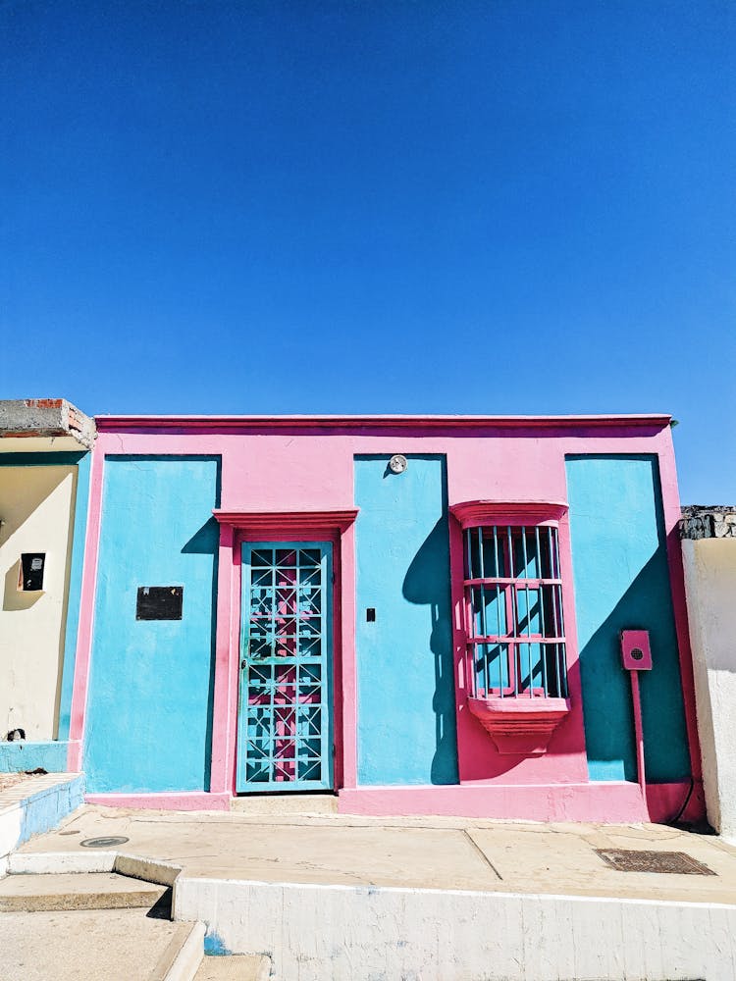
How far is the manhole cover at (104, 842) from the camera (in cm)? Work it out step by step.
Opposite edges: (79, 844), (129, 841)
Real size ≈ 36.8 cm
Size in the image = sqrt((129 - 79)^2 + (844 - 841)^2) = 50 px
Focal length ≈ 690 px
Distance from the camera = focal length * real size / size in the image = 690 * 36.8 / 50 = 507.8 cm
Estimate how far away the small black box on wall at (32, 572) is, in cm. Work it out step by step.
Opposite edges: (33, 552), (31, 592)
Real size ≈ 38.1 cm
Size in the image = sqrt((33 - 31)^2 + (592 - 552)^2) = 40 px
Distance from the camera = focal length * real size / size in the image = 690 * 38.1 / 40 = 657.2 cm
